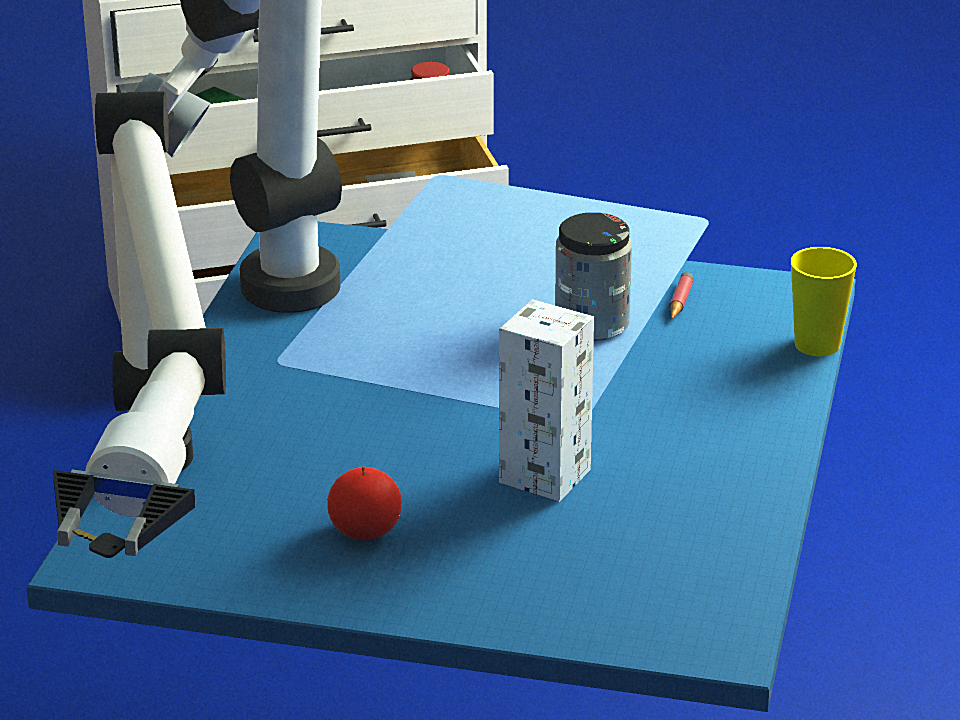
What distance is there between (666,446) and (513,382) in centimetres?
22.4

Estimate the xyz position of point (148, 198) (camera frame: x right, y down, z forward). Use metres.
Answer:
(-0.321, -0.156, 2.434)

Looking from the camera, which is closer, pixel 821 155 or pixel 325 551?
pixel 325 551

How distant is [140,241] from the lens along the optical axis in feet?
7.907

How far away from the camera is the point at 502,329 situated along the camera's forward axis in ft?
8.331

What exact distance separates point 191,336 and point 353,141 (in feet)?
5.791

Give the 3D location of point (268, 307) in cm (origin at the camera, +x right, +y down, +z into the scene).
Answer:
(-24.7, -6.1, 294.1)

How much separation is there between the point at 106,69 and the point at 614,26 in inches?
68.32

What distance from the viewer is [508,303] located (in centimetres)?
296.1

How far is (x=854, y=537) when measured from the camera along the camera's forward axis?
3815mm

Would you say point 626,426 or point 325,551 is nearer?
point 325,551

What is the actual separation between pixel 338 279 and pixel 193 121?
0.303m

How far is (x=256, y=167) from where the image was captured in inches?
112.75

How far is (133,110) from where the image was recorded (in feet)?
8.215

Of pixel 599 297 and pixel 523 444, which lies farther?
pixel 599 297

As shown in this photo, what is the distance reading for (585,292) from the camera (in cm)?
284.7

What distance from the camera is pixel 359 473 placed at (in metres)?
2.528

